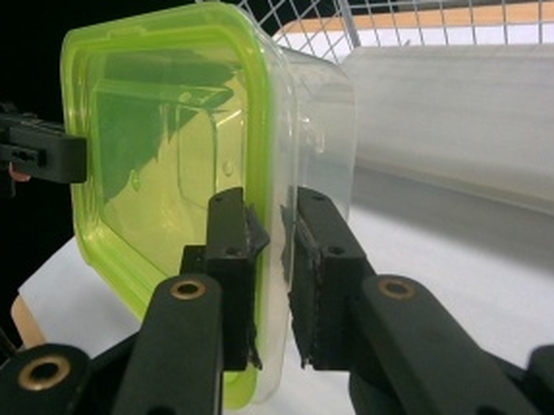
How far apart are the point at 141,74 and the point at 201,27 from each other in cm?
7.8

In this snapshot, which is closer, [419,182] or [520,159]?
[520,159]

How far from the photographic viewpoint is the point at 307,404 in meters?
0.263

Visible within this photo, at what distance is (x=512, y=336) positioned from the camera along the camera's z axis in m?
0.243

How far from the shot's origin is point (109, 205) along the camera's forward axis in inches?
8.54

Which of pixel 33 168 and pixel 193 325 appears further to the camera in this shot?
pixel 33 168

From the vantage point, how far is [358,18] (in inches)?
19.32

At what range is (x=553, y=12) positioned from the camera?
0.376 metres

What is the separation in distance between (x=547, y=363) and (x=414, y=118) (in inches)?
13.11

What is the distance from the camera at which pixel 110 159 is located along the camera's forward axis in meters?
0.201

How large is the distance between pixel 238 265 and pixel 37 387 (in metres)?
0.036

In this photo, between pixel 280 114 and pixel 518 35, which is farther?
pixel 518 35

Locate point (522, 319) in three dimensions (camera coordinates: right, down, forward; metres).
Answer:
(0.134, 0.062, 0.247)

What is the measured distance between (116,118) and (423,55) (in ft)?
1.093

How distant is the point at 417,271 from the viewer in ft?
0.954

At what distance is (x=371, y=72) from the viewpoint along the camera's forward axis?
0.437 metres

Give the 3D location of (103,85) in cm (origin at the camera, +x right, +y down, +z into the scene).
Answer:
(-8.1, -5.7, 18.8)

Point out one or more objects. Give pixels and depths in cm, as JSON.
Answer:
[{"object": "container", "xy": [178, 151], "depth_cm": 17.4}]
